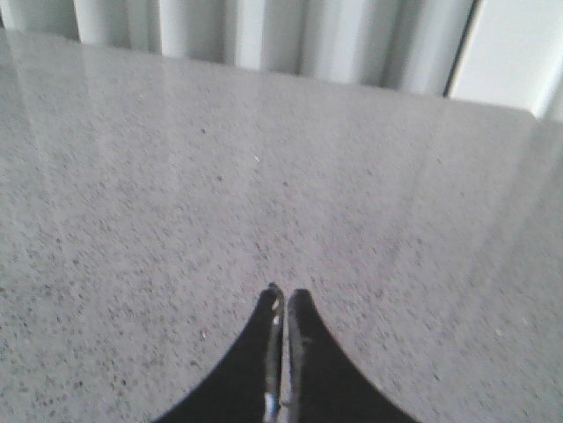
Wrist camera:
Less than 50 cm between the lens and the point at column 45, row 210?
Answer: Yep
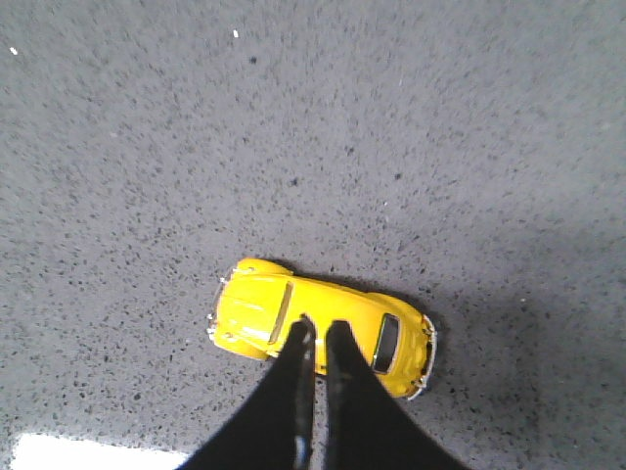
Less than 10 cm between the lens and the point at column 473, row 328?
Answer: Nope
